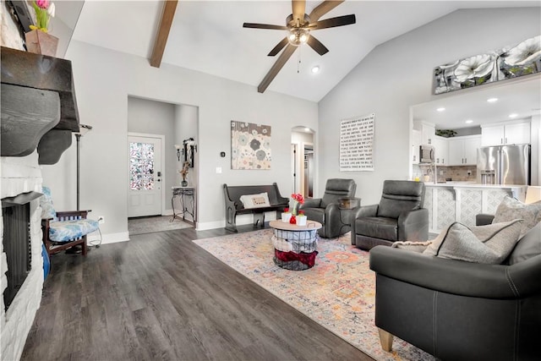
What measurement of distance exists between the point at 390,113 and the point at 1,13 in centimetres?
542

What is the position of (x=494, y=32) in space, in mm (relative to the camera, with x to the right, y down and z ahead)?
(3413, -2249, 3770)

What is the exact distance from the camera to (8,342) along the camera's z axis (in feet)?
4.09

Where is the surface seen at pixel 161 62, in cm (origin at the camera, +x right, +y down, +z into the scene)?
(-193, -208, 437)

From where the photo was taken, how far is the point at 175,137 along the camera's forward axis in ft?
22.7

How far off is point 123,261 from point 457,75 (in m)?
5.76

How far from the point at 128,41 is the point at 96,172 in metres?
2.15

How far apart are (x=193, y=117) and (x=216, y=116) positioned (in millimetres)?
895

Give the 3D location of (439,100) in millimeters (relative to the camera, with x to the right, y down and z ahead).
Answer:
(3007, -1425, 4398)

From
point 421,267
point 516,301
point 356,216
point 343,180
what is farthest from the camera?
point 343,180

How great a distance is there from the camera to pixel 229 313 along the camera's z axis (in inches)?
78.5

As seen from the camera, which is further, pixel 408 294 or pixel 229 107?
pixel 229 107

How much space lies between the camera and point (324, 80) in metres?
5.95

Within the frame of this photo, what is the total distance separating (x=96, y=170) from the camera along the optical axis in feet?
12.8

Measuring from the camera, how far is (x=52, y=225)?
9.94ft

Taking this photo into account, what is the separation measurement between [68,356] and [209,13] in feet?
14.5

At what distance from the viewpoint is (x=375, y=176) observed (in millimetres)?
5320

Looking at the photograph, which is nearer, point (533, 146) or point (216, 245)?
point (216, 245)

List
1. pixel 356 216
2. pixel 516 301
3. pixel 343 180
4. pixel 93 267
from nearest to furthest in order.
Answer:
1. pixel 516 301
2. pixel 93 267
3. pixel 356 216
4. pixel 343 180

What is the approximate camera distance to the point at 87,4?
3.38 meters

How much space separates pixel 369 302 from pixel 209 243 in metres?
2.62

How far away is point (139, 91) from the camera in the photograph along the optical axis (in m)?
4.25

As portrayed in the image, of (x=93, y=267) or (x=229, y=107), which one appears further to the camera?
(x=229, y=107)
